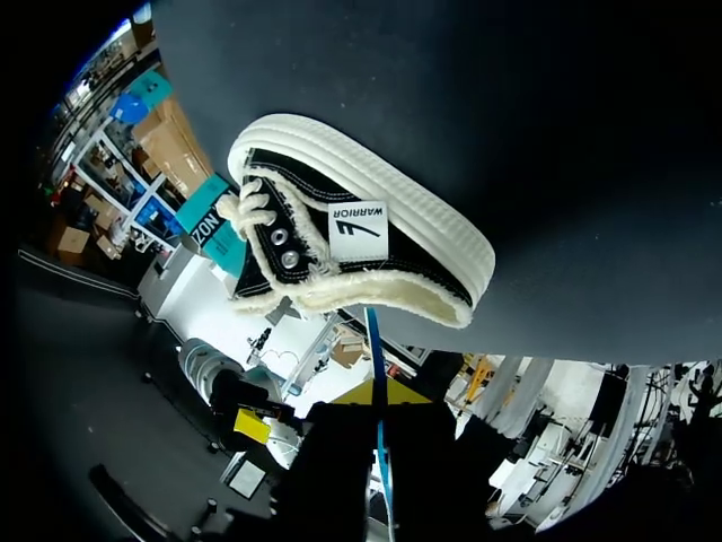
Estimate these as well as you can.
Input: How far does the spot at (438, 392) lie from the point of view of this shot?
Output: The spot at (438, 392) appears at a camera distance of 1805mm.
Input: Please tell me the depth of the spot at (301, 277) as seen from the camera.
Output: Measured from the camera, the spot at (301, 277) is 131mm away.
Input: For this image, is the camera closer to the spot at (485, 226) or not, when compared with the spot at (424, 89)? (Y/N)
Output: N
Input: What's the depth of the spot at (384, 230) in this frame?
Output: The estimated depth of the spot at (384, 230) from the camera is 134mm.
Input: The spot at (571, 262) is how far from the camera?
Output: The distance between the lens and the spot at (571, 262) is 102mm.
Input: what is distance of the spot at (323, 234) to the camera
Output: The distance from the camera to the spot at (323, 234) comes out to 138mm.
